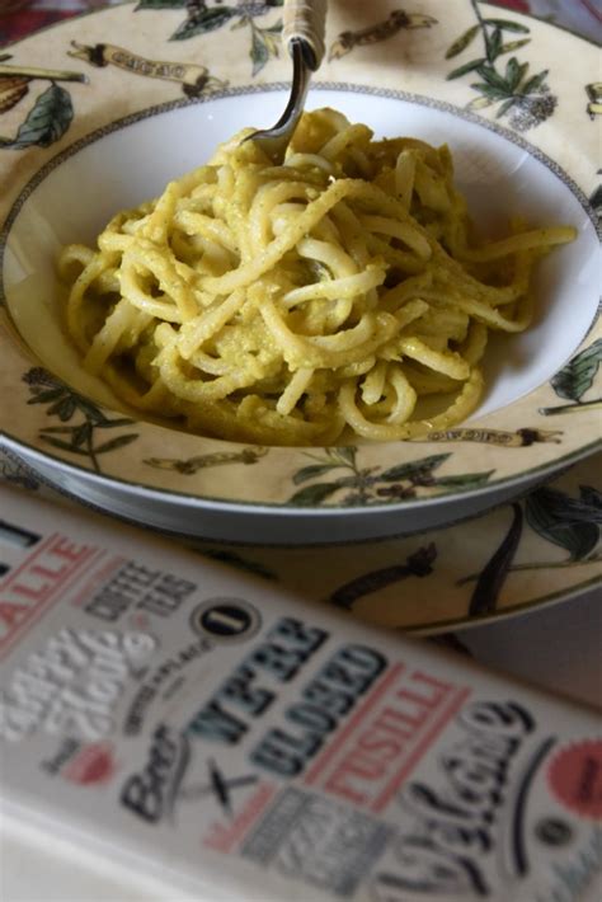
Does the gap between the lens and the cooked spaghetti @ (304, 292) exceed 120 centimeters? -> No.
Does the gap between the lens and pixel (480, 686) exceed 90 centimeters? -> No.
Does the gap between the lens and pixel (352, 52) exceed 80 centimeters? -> No.
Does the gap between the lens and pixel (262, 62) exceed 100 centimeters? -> No.
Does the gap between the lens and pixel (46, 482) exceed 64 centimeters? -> No.
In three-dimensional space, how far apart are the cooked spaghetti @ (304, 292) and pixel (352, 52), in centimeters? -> Approx. 11.2 centimeters.
